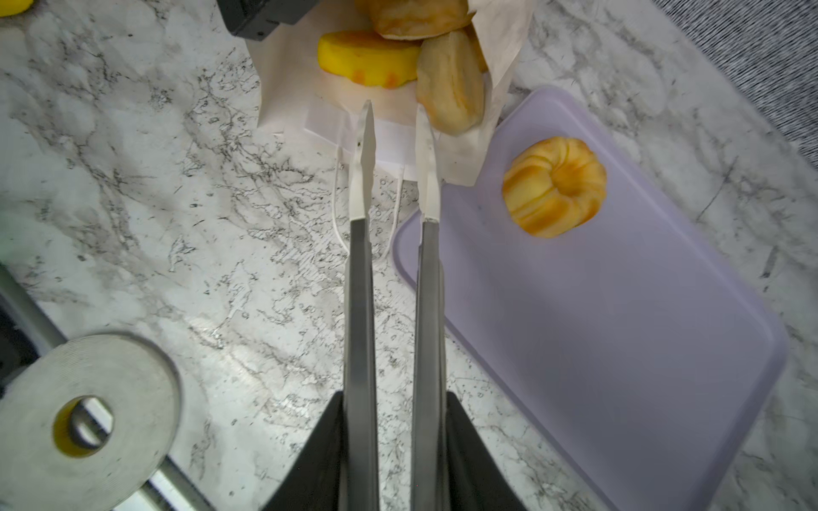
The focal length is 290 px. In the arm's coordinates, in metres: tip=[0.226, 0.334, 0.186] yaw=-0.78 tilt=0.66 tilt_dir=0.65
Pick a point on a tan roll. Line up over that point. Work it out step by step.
Tan roll: pixel (452, 84)
Going straight down, the gripper lands at: (394, 409)
Offset right in the picture ≈ 0.060 m
Offset up in the picture ≈ 0.199 m
Picture right, in the arm's axes = (cos(yaw), sin(yaw)) = (cos(-0.78), sin(-0.78)) = (0.711, -0.703)
Picture up, in the arm's axes = (-sin(yaw), cos(yaw)) = (0.703, 0.711)
Move = offset right × picture right + offset up × picture up = 0.060 × (0.711, -0.703) + 0.199 × (0.703, 0.711) = (0.183, 0.099) m
Goal = tip + move = (0.226, 0.334) + (0.183, 0.099) = (0.409, 0.433) m
Length of the move = √(0.183² + 0.099²) = 0.208 m
Already lined up (within 0.02 m)? 0.208 ≥ 0.02, so no
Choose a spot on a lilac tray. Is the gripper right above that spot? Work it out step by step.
Lilac tray: pixel (620, 331)
Going straight down, the gripper lands at: (394, 409)
Offset right in the picture ≈ 0.252 m
Offset up in the picture ≈ 0.004 m
Picture right, in the arm's axes = (cos(yaw), sin(yaw)) = (cos(-0.78), sin(-0.78)) = (0.711, -0.703)
Picture up, in the arm's axes = (-sin(yaw), cos(yaw)) = (0.703, 0.711)
Move = offset right × picture right + offset up × picture up = 0.252 × (0.711, -0.703) + 0.004 × (0.703, 0.711) = (0.182, -0.174) m
Goal = tip + move = (0.226, 0.334) + (0.182, -0.174) = (0.408, 0.160) m
Length of the move = √(0.182² + (-0.174)²) = 0.252 m
Lined up (within 0.02 m)? 0.252 ≥ 0.02, so no
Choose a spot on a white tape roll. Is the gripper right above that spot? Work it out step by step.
White tape roll: pixel (88, 420)
Going straight down, the gripper lands at: (394, 409)
Offset right in the picture ≈ -0.223 m
Offset up in the picture ≈ -0.050 m
Picture right, in the arm's axes = (cos(yaw), sin(yaw)) = (cos(-0.78), sin(-0.78)) = (0.711, -0.703)
Picture up, in the arm's axes = (-sin(yaw), cos(yaw)) = (0.703, 0.711)
Move = offset right × picture right + offset up × picture up = -0.223 × (0.711, -0.703) + (-0.050) × (0.703, 0.711) = (-0.194, 0.121) m
Goal = tip + move = (0.226, 0.334) + (-0.194, 0.121) = (0.032, 0.455) m
Length of the move = √((-0.194)² + 0.121²) = 0.229 m
Lined up (within 0.02 m)? 0.229 ≥ 0.02, so no
